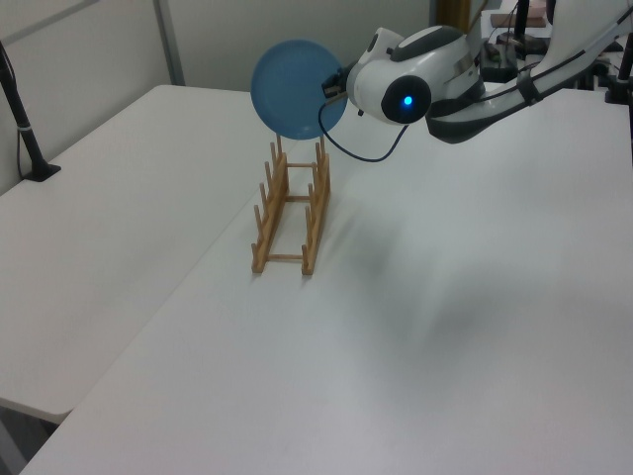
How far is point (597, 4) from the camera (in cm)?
78.8
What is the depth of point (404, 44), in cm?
90.8
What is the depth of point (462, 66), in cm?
89.3
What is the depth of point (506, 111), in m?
0.917
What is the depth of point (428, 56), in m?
0.874
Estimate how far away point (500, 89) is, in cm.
93.1
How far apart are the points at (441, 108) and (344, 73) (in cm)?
20.8
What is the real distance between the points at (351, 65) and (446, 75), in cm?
21.0
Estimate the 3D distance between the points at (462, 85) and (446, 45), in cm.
6.5
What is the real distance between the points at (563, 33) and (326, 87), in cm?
41.7
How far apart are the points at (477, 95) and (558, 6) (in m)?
0.160
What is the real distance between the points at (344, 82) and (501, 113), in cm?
27.5
